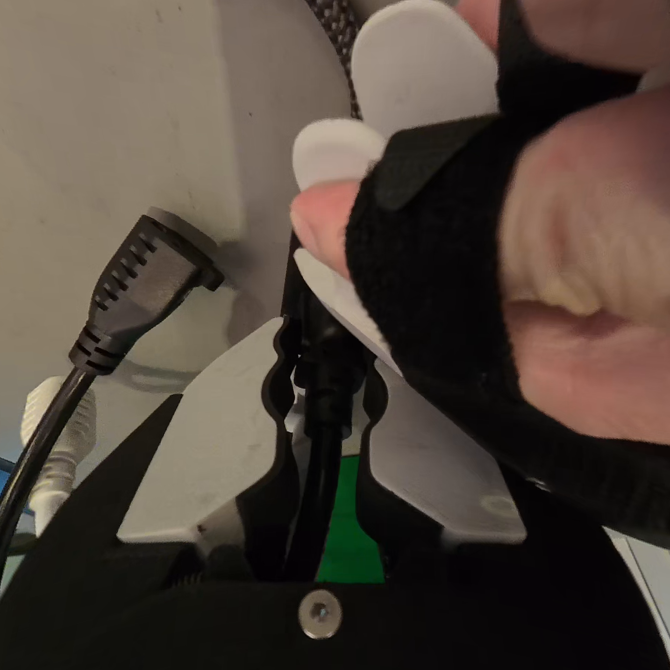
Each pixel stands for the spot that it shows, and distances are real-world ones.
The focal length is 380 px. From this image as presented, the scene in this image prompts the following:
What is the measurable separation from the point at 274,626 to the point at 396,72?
0.091 meters

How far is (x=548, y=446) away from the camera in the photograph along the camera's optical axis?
0.196 feet

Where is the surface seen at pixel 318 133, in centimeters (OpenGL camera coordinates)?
(-0.3, 3.0, -5.8)

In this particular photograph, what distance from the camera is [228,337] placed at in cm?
20.1

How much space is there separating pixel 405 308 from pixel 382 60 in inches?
2.06

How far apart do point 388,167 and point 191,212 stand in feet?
0.407

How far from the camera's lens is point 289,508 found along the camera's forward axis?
3.07 inches

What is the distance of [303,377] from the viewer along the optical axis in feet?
0.395

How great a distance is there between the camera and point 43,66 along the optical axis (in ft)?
0.375

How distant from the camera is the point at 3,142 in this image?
0.425 ft

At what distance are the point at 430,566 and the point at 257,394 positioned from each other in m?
0.054

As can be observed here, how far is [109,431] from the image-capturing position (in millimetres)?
275

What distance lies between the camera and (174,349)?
207 millimetres

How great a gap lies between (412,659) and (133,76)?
0.505ft

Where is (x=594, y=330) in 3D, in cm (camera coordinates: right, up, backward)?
(3.2, 0.0, -4.7)

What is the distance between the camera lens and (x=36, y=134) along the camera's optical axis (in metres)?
0.128

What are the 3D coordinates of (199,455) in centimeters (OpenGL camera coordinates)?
(-2.8, -2.5, -7.6)
